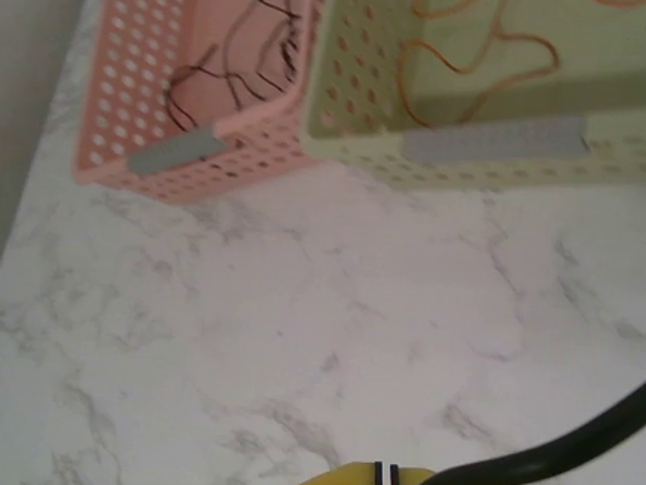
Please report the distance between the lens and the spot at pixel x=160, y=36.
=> About 51.7 cm.
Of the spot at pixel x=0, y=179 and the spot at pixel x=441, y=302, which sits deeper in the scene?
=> The spot at pixel x=0, y=179.
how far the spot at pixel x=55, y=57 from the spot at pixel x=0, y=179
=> About 16.5 cm.
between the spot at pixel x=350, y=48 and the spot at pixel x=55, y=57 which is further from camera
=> The spot at pixel x=55, y=57.
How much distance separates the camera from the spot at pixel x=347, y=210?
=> About 38.0 cm.
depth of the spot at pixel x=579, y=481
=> About 24.8 cm.
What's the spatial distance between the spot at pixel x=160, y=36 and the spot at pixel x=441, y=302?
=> About 34.9 cm.
